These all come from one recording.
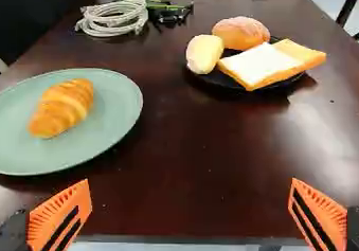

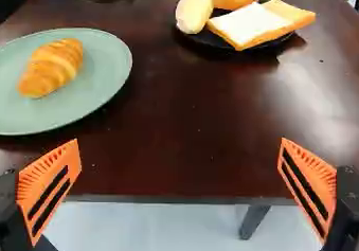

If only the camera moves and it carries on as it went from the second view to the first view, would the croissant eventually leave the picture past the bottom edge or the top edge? The bottom edge.
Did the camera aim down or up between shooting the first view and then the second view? Down.
